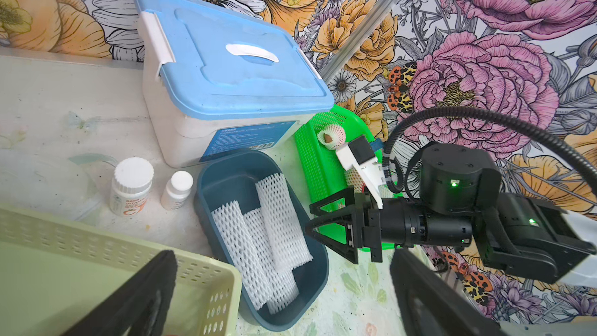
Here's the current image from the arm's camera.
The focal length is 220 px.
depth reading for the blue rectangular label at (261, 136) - 0.438 m
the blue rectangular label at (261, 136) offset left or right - 0.050 m left
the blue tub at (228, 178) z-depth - 0.432 m
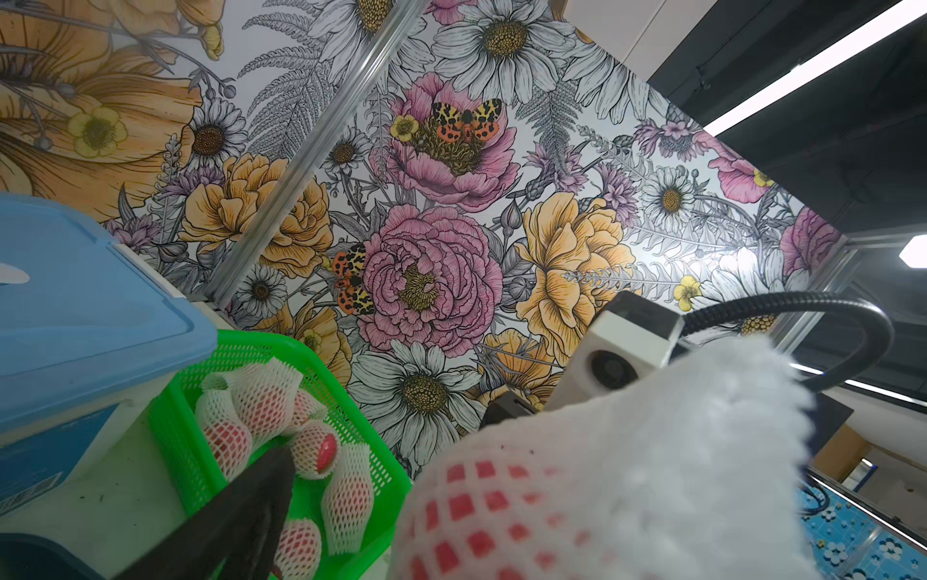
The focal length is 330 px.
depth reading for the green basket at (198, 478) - 0.340 m
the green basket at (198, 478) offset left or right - 0.267 m left
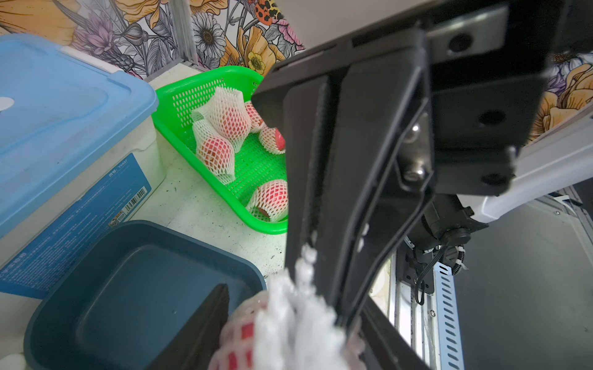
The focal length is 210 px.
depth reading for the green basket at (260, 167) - 0.475 m
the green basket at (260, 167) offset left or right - 0.068 m left
